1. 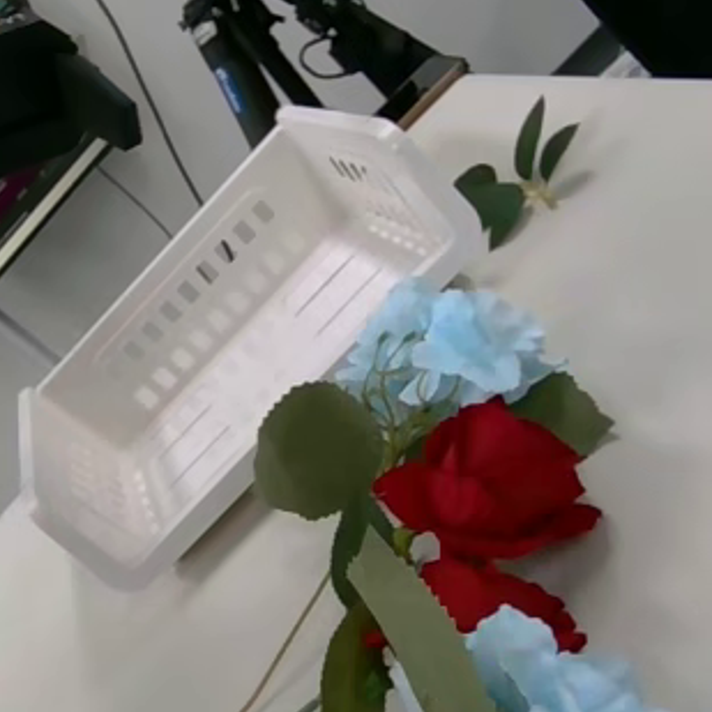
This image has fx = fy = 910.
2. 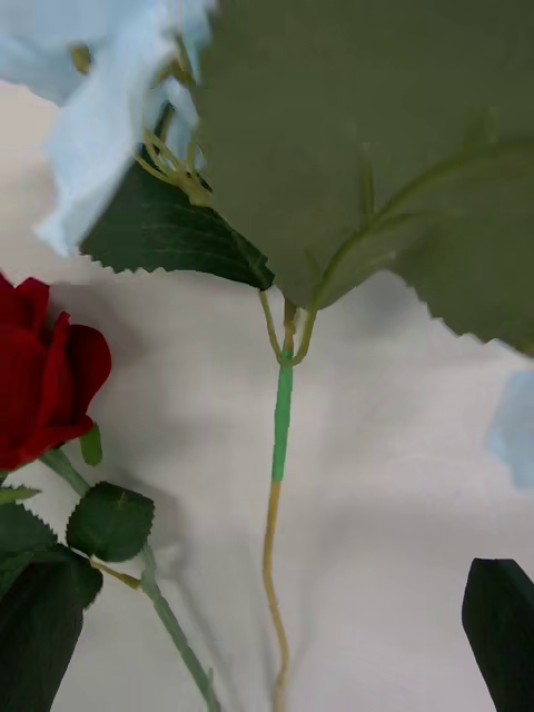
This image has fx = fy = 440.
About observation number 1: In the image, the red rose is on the right.
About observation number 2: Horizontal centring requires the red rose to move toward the right.
